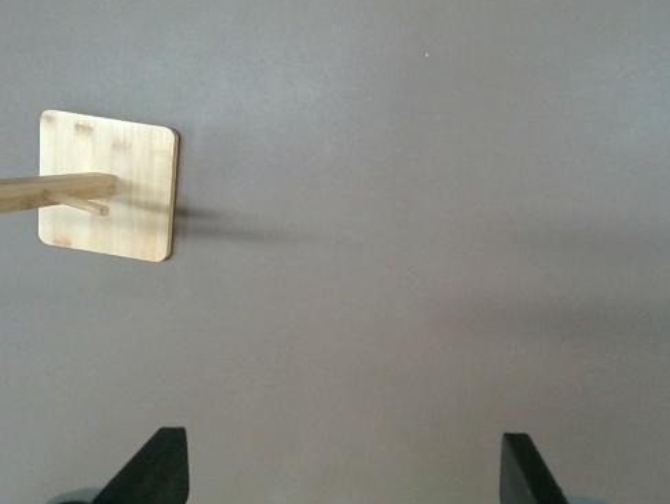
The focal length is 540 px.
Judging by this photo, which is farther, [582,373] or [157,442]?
[582,373]

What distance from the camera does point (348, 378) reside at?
662mm

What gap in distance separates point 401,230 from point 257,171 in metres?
0.18

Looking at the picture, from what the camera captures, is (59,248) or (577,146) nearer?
(577,146)

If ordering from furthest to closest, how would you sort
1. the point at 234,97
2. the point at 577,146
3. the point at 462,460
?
the point at 462,460
the point at 234,97
the point at 577,146

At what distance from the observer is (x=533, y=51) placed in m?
0.57

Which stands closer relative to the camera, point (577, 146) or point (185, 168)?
point (577, 146)

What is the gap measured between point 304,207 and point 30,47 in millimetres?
362

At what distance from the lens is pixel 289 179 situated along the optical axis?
24.75 inches

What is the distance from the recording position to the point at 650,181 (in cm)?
57.6

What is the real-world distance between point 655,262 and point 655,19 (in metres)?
0.27

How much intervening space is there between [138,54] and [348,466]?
0.56m

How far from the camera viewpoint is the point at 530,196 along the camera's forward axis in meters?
0.60

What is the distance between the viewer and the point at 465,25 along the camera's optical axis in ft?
1.88

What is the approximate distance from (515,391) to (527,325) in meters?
0.09

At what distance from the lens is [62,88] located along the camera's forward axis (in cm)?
64.5

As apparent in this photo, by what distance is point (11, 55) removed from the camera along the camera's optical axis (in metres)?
0.65

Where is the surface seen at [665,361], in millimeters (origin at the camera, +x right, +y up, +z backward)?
(398, -132, -607)

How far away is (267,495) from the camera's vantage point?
704 millimetres

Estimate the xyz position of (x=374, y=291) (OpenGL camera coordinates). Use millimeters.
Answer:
(49, -47, -639)

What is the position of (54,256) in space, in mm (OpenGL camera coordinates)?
(-344, -6, -683)

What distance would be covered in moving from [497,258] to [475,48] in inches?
9.29

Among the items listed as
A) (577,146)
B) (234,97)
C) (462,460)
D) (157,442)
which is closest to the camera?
(157,442)
